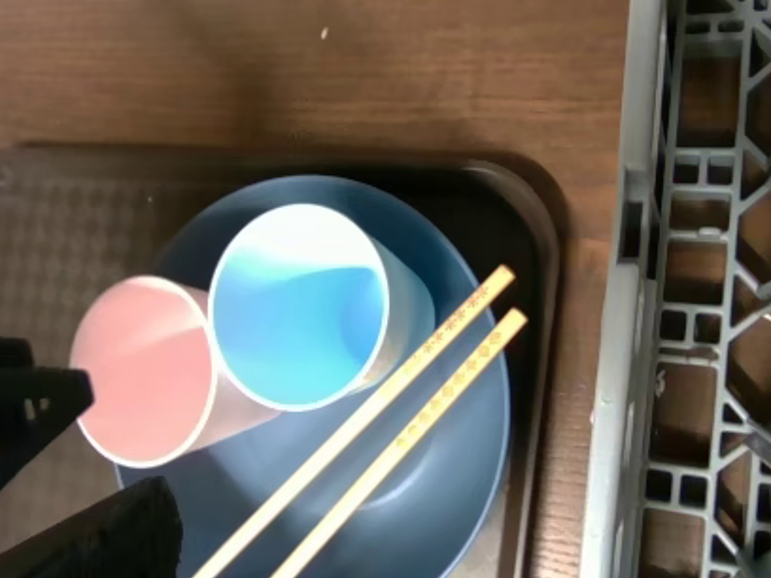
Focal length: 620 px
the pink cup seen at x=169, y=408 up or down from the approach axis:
Down.
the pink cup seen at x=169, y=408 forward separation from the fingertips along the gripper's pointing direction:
12.9 centimetres.
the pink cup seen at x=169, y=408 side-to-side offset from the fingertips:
Left by 11.7 centimetres.
